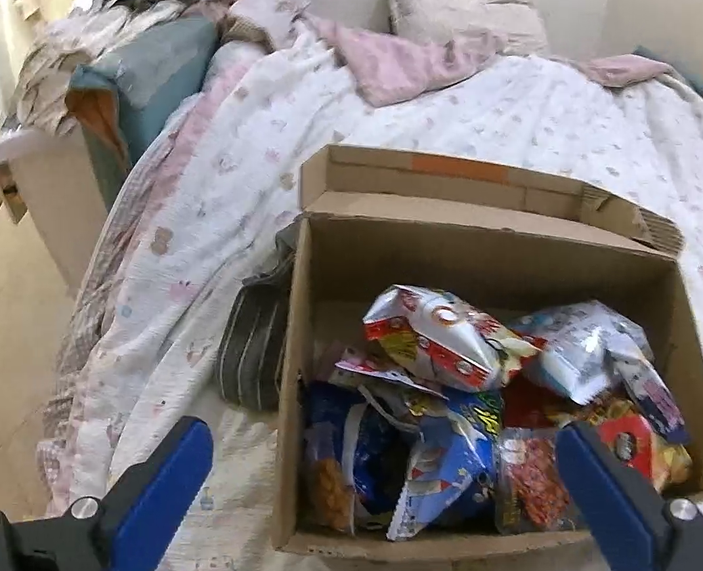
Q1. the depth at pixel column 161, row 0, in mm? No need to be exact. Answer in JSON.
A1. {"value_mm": 583}

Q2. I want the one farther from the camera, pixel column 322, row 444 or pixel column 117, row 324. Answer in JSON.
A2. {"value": "pixel column 117, row 324"}

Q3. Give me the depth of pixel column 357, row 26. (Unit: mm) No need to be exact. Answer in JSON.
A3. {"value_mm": 1297}

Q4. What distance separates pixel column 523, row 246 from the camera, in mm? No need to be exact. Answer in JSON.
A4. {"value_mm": 244}

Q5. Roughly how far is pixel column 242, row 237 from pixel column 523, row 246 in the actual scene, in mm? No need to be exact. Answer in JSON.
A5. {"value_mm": 280}

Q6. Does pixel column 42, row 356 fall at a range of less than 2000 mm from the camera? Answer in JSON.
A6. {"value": true}

